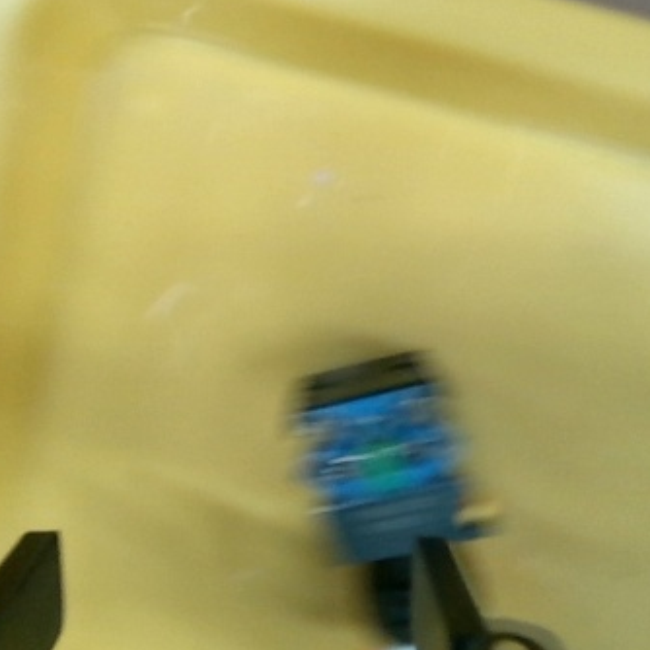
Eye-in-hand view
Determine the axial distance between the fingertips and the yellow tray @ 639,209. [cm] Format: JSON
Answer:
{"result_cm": 2.7}
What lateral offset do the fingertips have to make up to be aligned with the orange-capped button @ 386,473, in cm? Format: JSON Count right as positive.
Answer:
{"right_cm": 3.2}
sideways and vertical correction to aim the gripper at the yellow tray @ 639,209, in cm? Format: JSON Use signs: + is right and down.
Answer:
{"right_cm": 9.6, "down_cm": -7.7}
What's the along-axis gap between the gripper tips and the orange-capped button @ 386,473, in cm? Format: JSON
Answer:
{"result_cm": 0.8}
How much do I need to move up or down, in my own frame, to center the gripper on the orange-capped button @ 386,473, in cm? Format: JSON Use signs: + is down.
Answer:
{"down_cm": -1.8}
